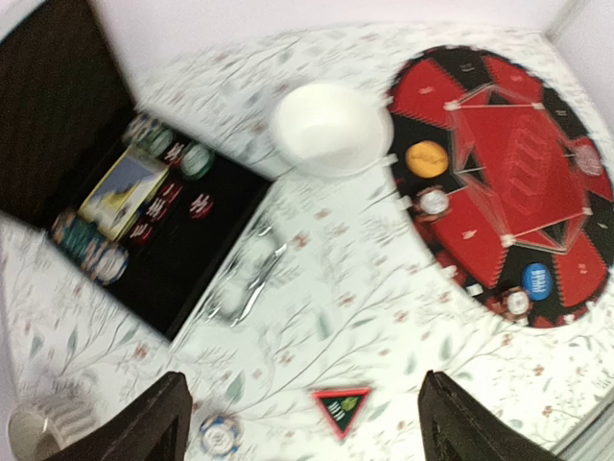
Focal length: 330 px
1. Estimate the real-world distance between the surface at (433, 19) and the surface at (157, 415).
67cm.
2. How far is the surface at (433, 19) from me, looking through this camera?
50cm.
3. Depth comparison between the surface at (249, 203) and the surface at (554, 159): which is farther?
The surface at (554, 159).
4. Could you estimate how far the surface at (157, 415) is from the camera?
7cm.
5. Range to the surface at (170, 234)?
33cm.
